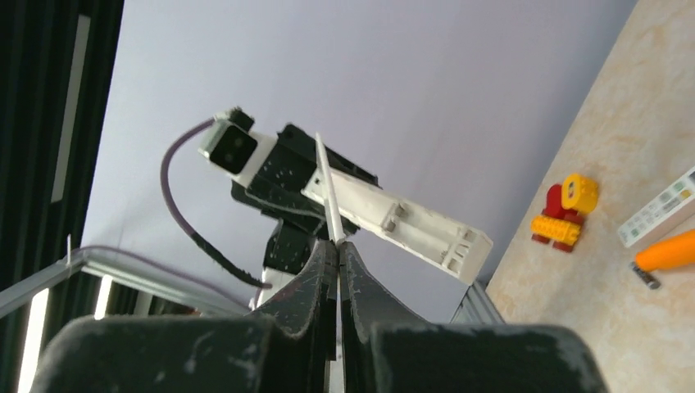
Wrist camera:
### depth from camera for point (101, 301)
278.4 centimeters

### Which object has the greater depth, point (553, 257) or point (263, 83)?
Point (263, 83)

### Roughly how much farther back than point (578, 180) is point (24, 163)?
137.7 centimeters

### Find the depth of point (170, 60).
73.5 centimeters

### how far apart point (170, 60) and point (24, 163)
187.0 centimeters

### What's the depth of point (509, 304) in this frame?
68.3 centimeters

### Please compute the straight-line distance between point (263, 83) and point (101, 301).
291.0 centimeters

